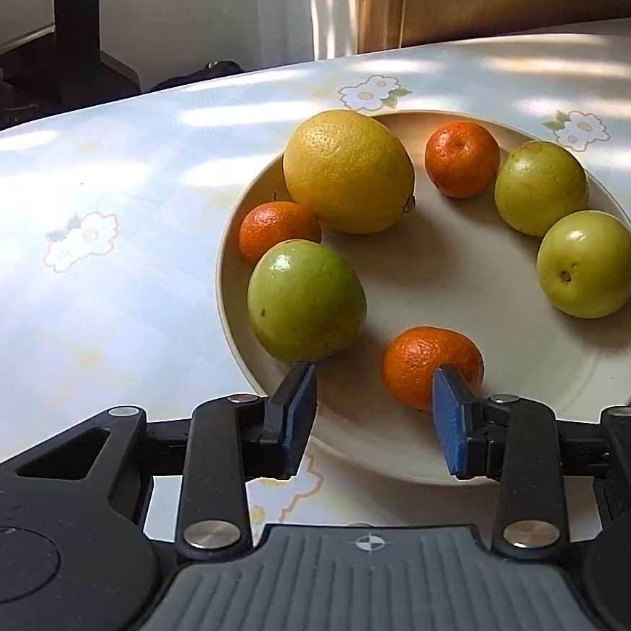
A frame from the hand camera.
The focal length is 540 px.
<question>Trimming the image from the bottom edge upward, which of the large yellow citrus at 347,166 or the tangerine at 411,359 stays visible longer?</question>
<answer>the large yellow citrus</answer>
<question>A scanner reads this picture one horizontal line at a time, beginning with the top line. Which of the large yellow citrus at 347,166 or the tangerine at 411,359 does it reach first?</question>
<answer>the large yellow citrus</answer>
